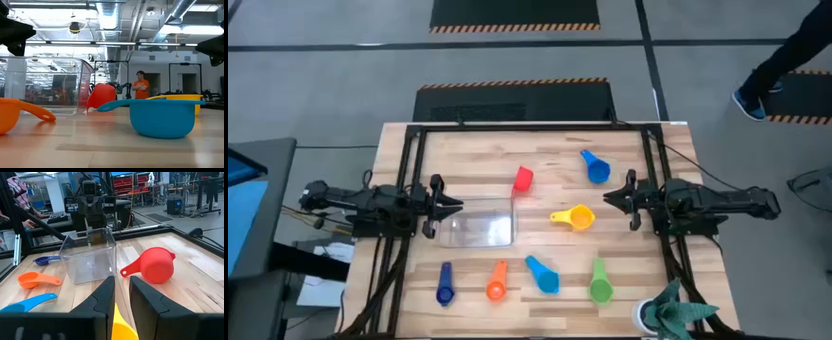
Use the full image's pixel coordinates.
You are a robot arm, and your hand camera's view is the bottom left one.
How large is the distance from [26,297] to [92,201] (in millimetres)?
366

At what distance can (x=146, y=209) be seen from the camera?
14.077 feet

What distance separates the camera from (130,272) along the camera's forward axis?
16.94 inches

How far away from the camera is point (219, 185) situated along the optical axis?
3731mm

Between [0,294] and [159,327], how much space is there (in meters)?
0.497

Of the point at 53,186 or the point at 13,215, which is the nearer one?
the point at 13,215

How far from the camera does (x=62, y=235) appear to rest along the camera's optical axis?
2.468ft

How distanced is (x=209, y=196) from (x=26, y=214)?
4434mm

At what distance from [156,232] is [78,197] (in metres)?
0.432

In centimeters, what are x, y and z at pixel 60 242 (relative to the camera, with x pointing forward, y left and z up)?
(77.9, 26.9, 6.9)

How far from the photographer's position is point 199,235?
2.071ft

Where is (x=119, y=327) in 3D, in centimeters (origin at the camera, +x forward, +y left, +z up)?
(22.8, -1.1, -10.7)

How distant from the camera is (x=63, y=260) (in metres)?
0.396

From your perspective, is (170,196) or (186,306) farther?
(170,196)

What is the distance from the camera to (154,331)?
6.2cm

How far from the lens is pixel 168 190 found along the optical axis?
4007 mm

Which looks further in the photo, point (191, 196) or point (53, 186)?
point (191, 196)

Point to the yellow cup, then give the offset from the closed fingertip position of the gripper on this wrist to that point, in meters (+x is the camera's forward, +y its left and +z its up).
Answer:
(123, 326), offset (0.119, -0.009, -0.087)
